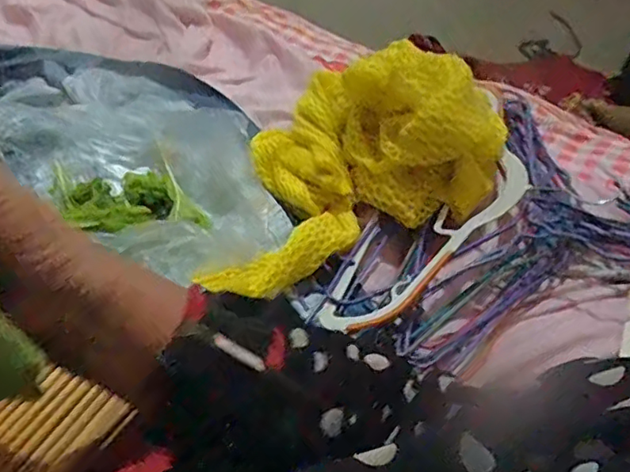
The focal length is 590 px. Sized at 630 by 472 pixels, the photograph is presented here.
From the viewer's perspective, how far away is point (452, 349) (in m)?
0.509

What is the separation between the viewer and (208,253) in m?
0.482

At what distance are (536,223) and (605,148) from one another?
0.689ft

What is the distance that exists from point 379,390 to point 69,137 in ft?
1.524

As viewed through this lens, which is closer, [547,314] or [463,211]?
[547,314]

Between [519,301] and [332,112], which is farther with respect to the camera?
[332,112]

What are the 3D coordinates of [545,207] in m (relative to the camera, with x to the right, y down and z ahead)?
(0.214, -0.026, 0.550)

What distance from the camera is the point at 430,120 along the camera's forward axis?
528 millimetres

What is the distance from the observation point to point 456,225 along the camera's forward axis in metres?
0.583

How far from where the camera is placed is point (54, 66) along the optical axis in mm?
704

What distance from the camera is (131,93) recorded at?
66.8 centimetres

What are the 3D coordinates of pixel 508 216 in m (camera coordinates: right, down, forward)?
(0.192, -0.019, 0.589)

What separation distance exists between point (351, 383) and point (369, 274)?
28.6cm

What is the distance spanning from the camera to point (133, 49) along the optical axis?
2.768ft

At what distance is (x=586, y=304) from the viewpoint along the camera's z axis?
515 millimetres

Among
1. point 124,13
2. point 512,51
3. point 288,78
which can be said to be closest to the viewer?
point 288,78

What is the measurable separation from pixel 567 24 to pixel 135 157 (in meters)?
1.633

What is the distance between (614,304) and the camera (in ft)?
1.665

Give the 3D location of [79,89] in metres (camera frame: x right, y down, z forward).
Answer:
(-0.266, -0.165, 0.667)

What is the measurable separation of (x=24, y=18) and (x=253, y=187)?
50.3 cm

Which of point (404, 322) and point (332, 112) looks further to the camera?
point (332, 112)

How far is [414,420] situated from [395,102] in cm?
35.3

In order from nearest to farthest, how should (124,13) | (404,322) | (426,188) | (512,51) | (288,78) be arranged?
(404,322) < (426,188) < (288,78) < (124,13) < (512,51)
